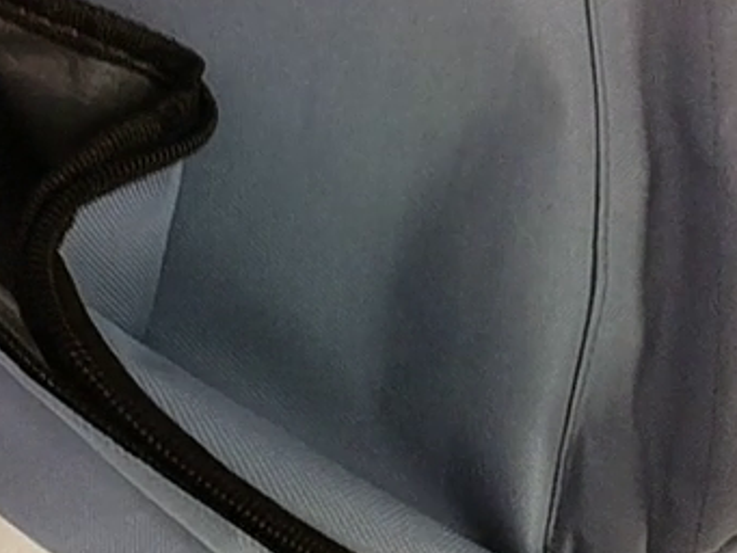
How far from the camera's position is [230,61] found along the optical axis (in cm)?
15.6

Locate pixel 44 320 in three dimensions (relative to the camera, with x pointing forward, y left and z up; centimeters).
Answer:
(11.2, 5.3, -0.7)

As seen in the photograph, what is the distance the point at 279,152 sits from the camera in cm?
15.8

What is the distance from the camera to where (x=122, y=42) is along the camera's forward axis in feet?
0.438

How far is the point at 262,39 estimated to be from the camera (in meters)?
0.158

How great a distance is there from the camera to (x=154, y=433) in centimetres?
11.0

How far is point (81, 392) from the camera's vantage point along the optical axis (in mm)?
110

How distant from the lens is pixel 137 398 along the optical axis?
0.111 metres

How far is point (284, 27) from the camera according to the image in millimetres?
160

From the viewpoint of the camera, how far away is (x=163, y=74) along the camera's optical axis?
136mm
